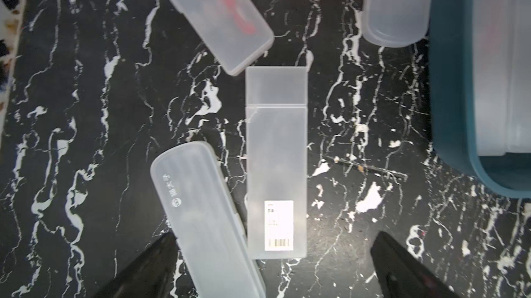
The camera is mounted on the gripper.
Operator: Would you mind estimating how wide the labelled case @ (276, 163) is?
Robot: My estimate is 6.9 centimeters.
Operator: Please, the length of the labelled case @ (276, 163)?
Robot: About 20.8 centimeters.
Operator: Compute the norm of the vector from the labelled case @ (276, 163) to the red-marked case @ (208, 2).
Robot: 18.3 centimeters or so.
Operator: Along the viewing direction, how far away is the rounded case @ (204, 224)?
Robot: I'd say 24.8 centimeters.
